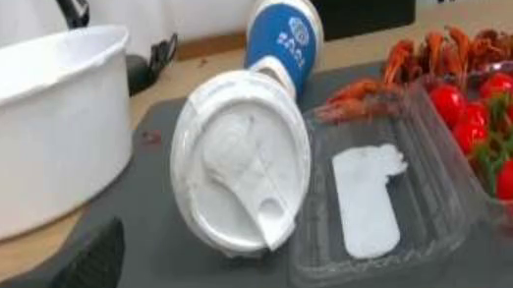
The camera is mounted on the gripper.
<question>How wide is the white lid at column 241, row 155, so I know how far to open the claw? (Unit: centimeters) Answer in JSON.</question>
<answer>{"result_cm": 8.5}</answer>
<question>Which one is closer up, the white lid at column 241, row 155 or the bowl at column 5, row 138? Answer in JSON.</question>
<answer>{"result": "white lid"}</answer>
